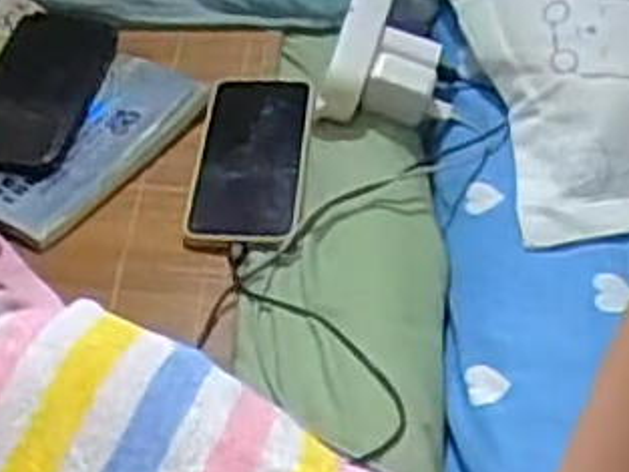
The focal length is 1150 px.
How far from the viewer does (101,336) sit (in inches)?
18.33

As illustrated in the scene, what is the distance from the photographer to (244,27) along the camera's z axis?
0.93m

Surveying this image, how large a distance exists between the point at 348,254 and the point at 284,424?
29.0 centimetres

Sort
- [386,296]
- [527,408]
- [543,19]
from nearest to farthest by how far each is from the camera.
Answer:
[527,408] → [386,296] → [543,19]

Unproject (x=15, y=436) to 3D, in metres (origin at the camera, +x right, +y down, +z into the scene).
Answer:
(-0.112, 0.075, 0.430)

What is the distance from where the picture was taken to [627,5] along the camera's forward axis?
2.736 ft

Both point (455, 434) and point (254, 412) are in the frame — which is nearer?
point (254, 412)

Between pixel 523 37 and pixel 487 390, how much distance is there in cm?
28.0

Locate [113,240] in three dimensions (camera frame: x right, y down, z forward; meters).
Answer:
(-0.136, 0.003, 0.771)

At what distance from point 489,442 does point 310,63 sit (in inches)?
13.40

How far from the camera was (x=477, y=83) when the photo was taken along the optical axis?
876mm

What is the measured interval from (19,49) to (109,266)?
0.26m

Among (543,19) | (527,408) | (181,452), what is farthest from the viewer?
(543,19)

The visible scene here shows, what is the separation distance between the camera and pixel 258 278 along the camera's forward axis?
749 millimetres

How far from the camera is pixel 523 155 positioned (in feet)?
2.64

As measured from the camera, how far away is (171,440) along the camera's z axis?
0.44 meters

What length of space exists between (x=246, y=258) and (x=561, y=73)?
0.26 meters

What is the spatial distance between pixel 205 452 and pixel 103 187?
0.39 m

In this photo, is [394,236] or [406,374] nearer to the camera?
[406,374]

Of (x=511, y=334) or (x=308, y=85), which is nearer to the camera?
(x=511, y=334)

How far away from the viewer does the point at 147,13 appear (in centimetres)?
92.9

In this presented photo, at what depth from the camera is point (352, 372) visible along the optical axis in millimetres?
690

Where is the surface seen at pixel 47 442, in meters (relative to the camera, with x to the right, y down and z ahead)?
(-0.100, 0.077, 0.429)
